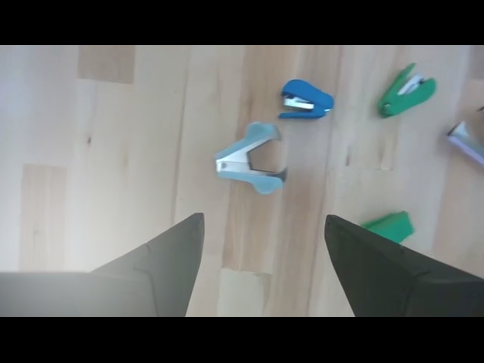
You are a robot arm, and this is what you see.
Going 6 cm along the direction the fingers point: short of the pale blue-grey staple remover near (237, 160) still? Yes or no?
yes
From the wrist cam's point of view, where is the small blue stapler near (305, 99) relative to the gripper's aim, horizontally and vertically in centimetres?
right by 3.6 cm and up by 5.0 cm
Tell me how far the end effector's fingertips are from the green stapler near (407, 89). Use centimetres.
15.9 cm
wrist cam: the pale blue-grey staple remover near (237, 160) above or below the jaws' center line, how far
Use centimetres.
up by 0.6 cm
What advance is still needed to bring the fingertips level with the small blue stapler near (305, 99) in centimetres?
9.6 cm
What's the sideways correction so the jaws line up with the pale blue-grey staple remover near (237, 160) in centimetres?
left by 1.5 cm
